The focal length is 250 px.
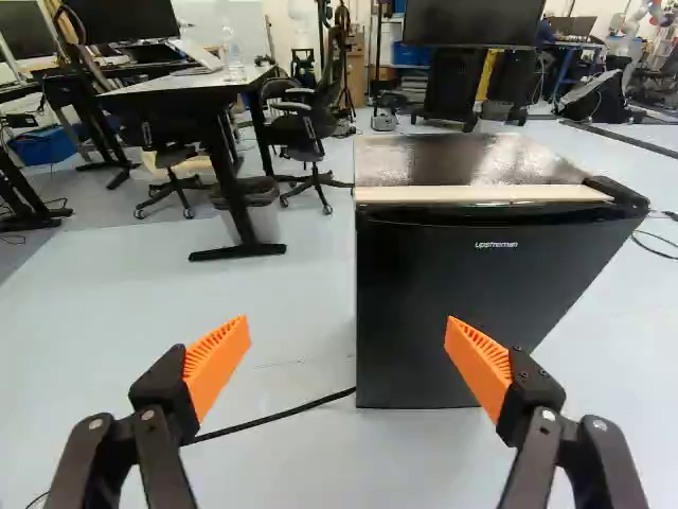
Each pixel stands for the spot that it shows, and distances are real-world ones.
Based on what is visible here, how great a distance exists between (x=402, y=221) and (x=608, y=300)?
5.021ft

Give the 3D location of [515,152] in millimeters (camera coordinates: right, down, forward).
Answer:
(369, -255, 557)

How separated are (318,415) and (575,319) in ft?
4.055

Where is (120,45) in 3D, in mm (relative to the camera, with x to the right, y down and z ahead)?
(-1434, -1381, 1488)

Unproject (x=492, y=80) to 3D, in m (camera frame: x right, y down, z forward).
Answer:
(2.095, -2.748, 3.656)

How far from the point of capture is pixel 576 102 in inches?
153.09

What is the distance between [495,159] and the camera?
1.725 ft

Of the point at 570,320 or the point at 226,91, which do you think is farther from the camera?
the point at 570,320

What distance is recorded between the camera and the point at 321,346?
108.1 centimetres

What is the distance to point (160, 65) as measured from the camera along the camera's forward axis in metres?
1.441

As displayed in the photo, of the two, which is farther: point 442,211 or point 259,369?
point 259,369

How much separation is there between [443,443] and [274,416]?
57.2cm

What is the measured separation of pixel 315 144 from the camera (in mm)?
1534

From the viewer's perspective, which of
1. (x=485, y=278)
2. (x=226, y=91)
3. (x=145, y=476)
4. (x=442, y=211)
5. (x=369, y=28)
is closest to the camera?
(x=145, y=476)

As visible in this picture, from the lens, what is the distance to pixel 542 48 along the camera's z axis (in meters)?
4.590

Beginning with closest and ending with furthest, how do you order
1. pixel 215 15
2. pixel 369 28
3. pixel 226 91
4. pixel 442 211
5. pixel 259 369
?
pixel 442 211
pixel 226 91
pixel 259 369
pixel 215 15
pixel 369 28

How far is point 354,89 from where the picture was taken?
4414mm

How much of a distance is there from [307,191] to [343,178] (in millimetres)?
414

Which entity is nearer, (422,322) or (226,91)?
(422,322)

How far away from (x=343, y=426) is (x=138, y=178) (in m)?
3.038

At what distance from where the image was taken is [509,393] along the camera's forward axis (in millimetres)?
113

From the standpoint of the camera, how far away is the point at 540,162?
510mm

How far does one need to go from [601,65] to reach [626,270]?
17.384ft
